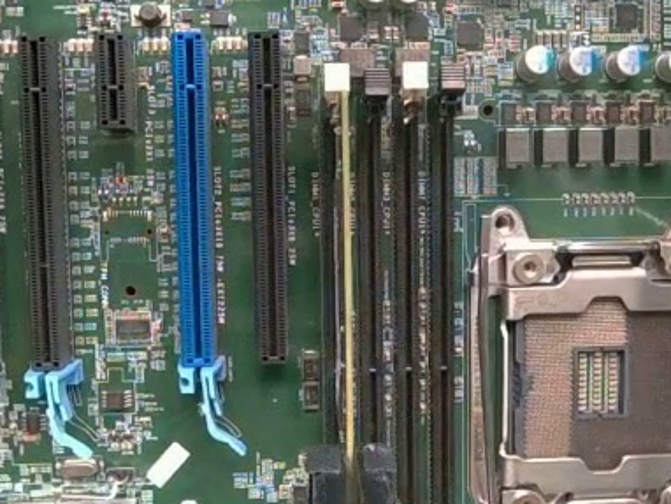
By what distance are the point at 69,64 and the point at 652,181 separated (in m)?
0.170

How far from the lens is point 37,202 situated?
186 mm

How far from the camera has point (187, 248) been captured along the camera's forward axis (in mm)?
186

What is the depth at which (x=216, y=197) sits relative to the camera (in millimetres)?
194

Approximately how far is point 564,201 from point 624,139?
0.023 meters

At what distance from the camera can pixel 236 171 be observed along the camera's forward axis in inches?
7.62

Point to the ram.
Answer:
(350, 267)

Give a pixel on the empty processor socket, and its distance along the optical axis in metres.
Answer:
(599, 378), 0.205 metres

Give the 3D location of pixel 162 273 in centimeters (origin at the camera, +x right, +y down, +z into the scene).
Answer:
(-4.9, 0.6, 19.4)

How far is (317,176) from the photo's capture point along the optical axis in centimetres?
19.6

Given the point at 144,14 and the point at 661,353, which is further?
the point at 661,353

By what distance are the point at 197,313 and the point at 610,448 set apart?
12.6 cm

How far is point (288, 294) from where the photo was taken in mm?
198

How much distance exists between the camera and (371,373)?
0.654 ft

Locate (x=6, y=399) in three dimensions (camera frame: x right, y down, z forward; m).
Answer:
(-0.094, 0.042, 0.193)

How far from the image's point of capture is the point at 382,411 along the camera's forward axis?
200 mm

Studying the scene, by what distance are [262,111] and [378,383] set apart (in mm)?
83
